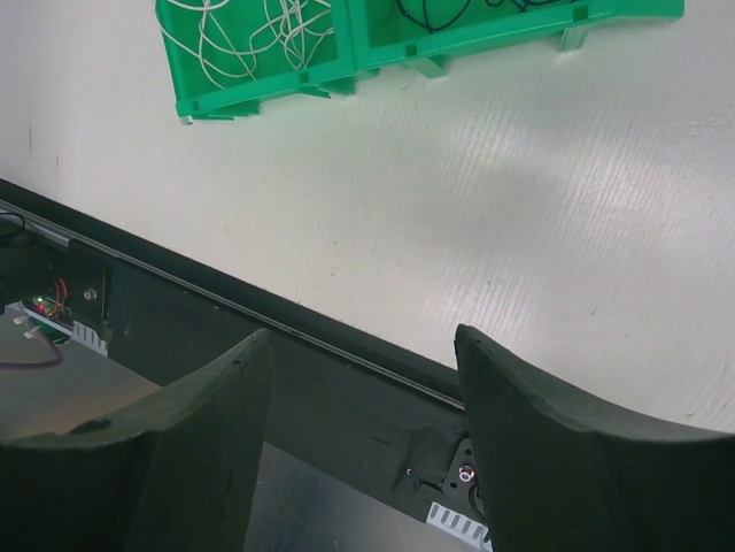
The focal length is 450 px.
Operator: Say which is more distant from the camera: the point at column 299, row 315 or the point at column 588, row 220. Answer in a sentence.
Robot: The point at column 299, row 315, it's more distant.
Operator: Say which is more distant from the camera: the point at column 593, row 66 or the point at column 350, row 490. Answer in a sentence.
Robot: The point at column 350, row 490, it's more distant.
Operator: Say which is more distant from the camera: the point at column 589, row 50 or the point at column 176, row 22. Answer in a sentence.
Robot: The point at column 176, row 22, it's more distant.
